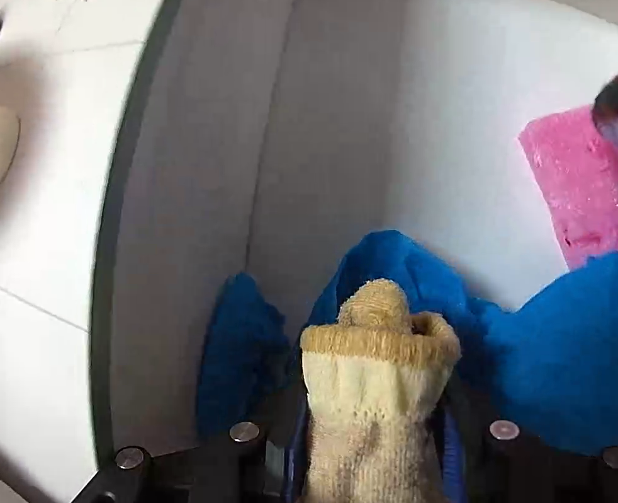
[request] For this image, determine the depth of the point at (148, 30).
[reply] 7.1 centimeters.
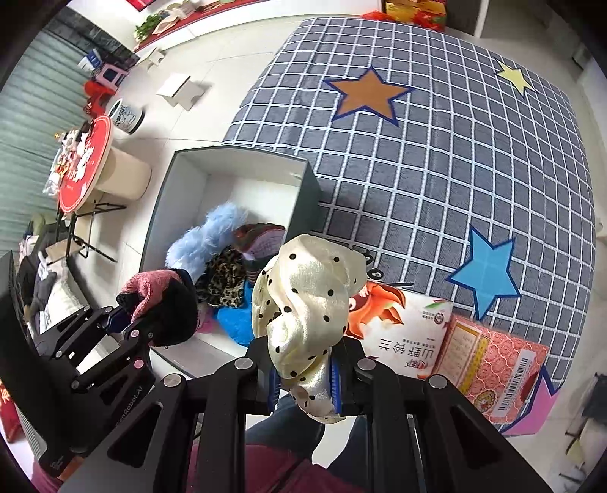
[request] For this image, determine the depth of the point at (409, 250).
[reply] 28.4 centimeters.
